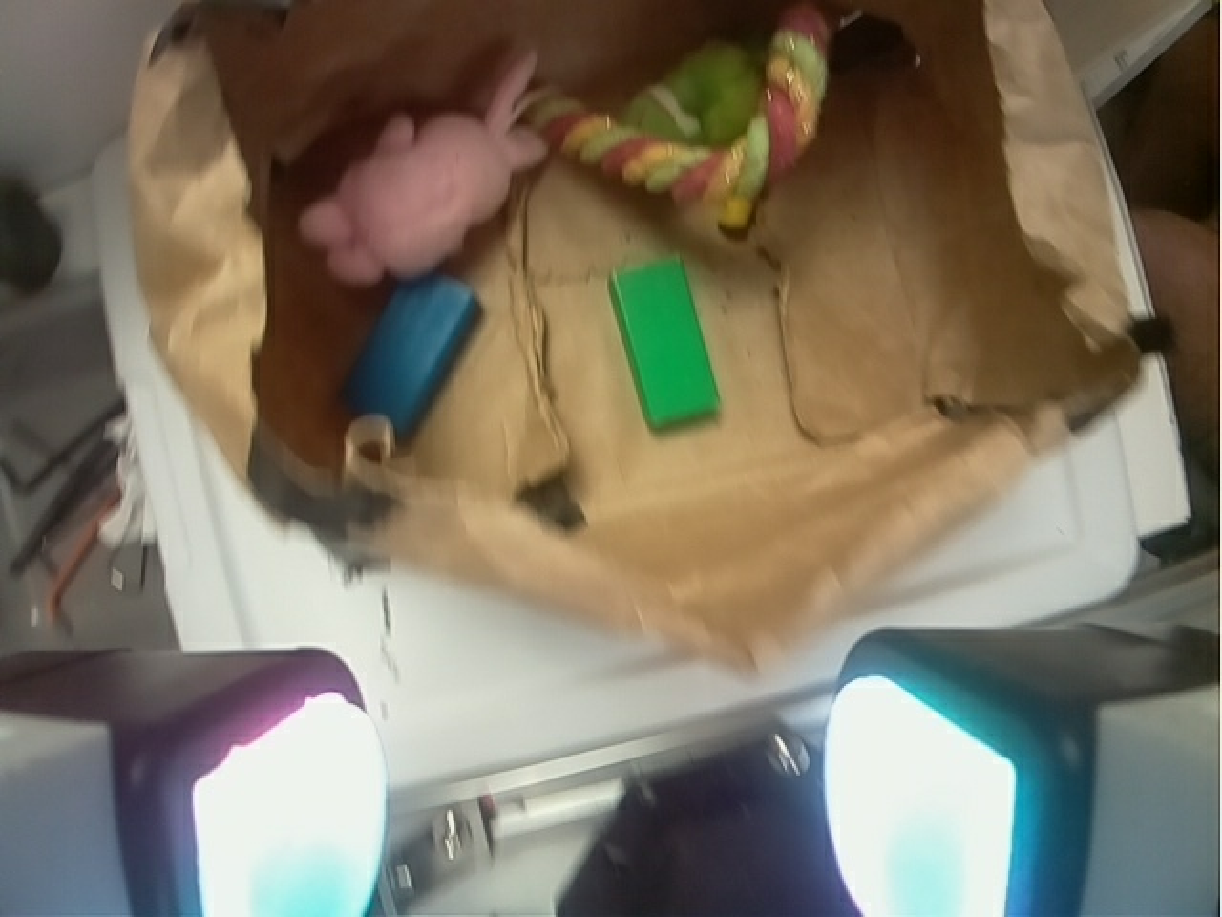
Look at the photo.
- grip width for the blue block: 35 millimeters.
- length (the blue block): 64 millimeters.
